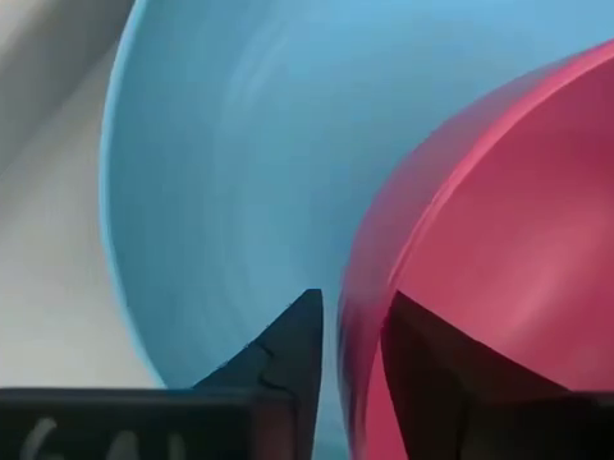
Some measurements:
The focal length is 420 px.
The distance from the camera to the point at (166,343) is 13.8 centimetres.
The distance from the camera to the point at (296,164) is 15.4 centimetres.
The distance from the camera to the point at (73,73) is 12.6 centimetres.
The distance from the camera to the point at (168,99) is 13.2 centimetres.
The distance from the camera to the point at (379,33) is 14.9 centimetres.
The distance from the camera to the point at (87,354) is 15.2 centimetres.
